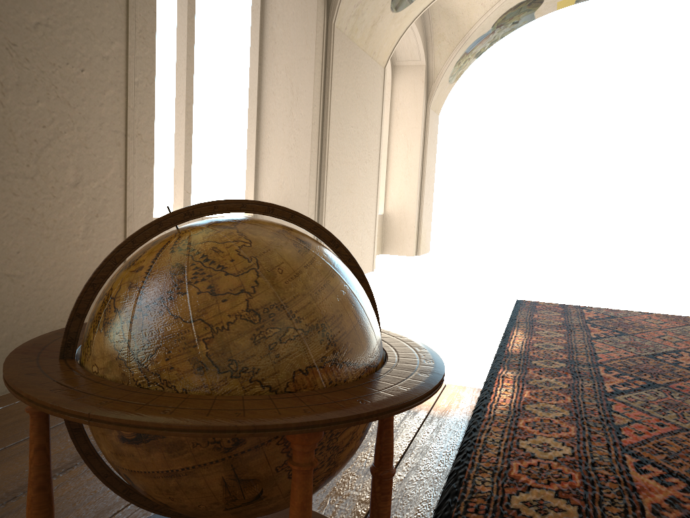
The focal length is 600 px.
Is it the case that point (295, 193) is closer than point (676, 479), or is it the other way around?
point (676, 479)

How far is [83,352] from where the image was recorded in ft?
5.33

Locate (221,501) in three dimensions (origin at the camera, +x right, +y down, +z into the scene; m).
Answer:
(-0.32, 0.59, 1.53)

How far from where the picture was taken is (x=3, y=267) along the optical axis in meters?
4.04

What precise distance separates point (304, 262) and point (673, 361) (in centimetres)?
561

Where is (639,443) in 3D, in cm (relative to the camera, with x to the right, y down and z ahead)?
(187, 109, 379)

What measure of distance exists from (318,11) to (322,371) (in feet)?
28.0

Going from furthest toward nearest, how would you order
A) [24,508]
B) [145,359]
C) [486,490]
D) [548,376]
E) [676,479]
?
[548,376]
[676,479]
[486,490]
[24,508]
[145,359]

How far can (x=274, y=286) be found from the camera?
60.0 inches

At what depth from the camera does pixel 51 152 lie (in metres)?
4.34

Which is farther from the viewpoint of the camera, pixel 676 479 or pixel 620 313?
pixel 620 313

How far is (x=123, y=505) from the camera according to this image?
9.08 ft

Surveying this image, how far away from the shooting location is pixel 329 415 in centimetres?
132

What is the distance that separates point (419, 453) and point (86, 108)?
3553mm

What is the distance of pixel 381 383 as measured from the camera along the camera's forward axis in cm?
157

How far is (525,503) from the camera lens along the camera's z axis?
9.64 ft

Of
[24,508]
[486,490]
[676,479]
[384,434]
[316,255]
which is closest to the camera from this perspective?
[316,255]

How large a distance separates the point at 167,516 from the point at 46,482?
1.21 ft

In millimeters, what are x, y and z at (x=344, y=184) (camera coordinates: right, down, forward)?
(-6, -1520, 10508)

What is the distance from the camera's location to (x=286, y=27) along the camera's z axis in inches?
359

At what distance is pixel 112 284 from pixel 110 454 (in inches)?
17.7

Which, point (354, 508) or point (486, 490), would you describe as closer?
point (354, 508)

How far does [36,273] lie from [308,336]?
352 centimetres
